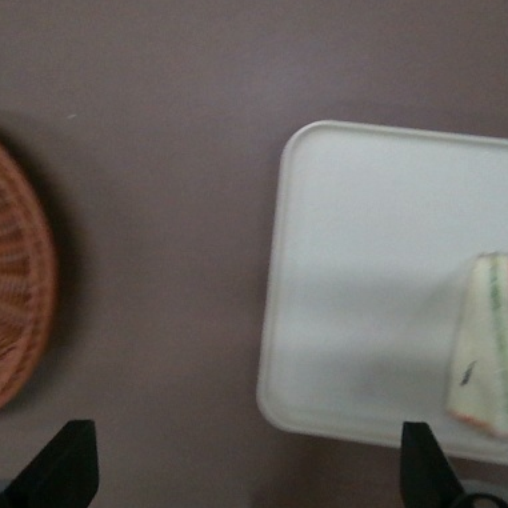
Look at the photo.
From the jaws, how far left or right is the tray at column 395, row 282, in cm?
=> Right: 9.9 centimetres.
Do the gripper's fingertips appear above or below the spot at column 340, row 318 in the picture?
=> Below.
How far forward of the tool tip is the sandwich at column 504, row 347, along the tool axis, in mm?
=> 249 millimetres.
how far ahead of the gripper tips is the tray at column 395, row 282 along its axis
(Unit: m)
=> 0.266 metres.
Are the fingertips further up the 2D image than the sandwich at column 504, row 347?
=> No.
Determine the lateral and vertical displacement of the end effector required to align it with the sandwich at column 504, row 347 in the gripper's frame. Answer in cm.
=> Right: 18.7 centimetres and down: 5.9 centimetres.
